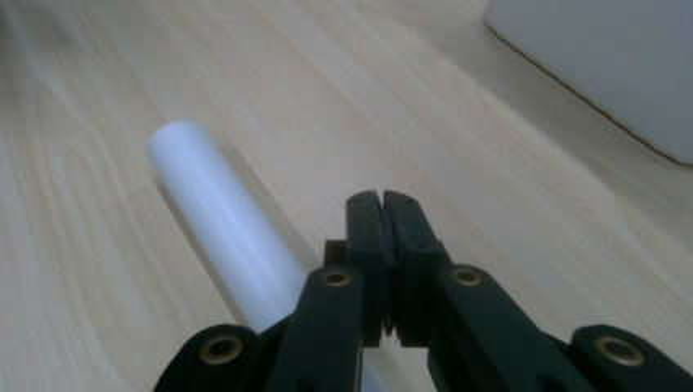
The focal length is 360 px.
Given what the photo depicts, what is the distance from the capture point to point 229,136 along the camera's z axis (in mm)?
169

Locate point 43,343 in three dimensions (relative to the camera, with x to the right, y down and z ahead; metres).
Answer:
(-0.108, 0.053, 0.126)

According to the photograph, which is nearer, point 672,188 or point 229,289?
point 229,289

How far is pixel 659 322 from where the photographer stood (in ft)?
0.439

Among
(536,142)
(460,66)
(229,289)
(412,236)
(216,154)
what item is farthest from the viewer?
(460,66)

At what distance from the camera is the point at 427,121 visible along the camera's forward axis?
0.176 metres

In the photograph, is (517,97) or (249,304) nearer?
(249,304)

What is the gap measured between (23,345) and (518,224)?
7.66 inches

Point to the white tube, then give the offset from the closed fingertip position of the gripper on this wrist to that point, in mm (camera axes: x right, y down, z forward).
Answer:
[226,224], offset (-52, 4, 17)

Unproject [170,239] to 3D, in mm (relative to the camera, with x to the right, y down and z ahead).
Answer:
(-72, 18, 145)

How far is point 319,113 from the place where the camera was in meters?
0.177

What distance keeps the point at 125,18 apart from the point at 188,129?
112mm

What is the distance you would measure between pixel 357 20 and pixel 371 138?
0.086 metres

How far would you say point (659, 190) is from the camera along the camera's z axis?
16.1cm

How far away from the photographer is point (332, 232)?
0.486ft

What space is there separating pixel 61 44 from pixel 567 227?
275 millimetres

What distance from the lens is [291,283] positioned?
0.326 feet

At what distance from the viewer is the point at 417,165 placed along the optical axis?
0.164 metres
